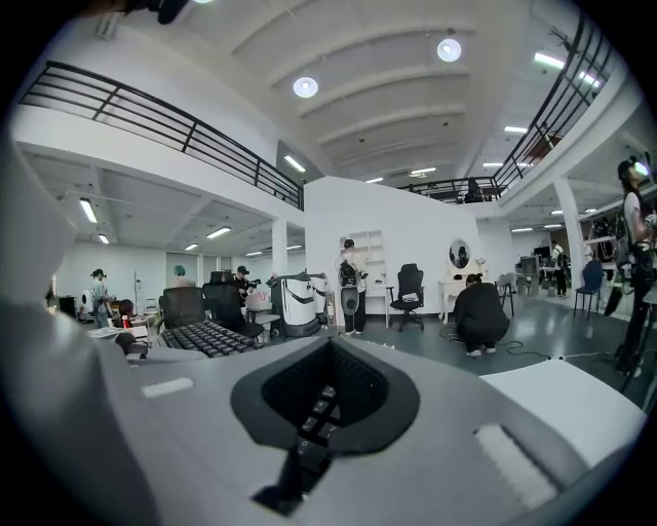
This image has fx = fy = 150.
depth to the surface at x=346, y=139: 461 centimetres
real distance the surface at x=447, y=252 to the surface at x=273, y=231: 353 centimetres
the surface at x=273, y=231 observed depth: 319 centimetres
nearer item, the surface at x=349, y=153 vs the surface at x=432, y=275: the surface at x=432, y=275
camera depth of the surface at x=447, y=252: 255 centimetres
